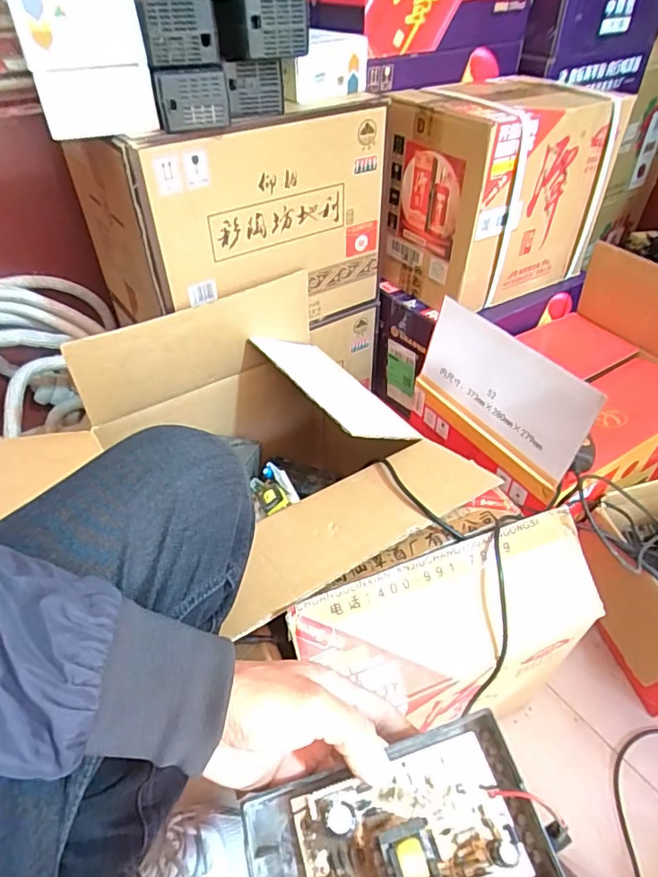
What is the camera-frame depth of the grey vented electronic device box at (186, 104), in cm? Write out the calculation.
Edge pixels: (155, 99), (228, 99)
Physical span across the view ~ 8.4 cm
Span in pixels = 228 - 155 = 73 px
Focal length ~ 530 px
Distance from the camera = focal length * physical span / span in pixels = 530 * 8.4 / 73 = 61.0 cm
